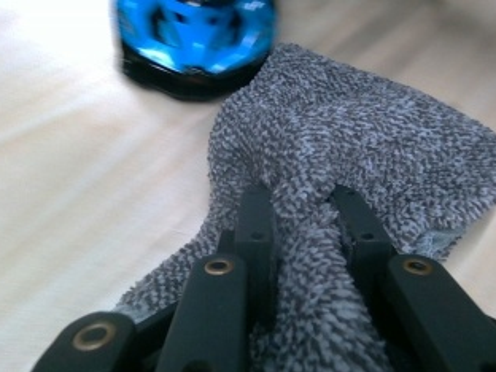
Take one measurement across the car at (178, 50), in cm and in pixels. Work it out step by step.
Physical span ~ 6.1 cm
Endpoints: (123, 50), (271, 50)
Span in pixels = 271 - 123 = 148 px
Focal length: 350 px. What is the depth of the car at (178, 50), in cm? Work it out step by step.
Depth = focal length * physical span / span in pixels = 350 * 6.1 / 148 = 14.4 cm
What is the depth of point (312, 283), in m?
0.071
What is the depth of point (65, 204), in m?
0.121
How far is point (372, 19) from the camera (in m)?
0.185
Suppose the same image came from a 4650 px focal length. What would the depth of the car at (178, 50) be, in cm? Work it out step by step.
Depth = focal length * physical span / span in pixels = 4650 * 6.1 / 148 = 191.7 cm
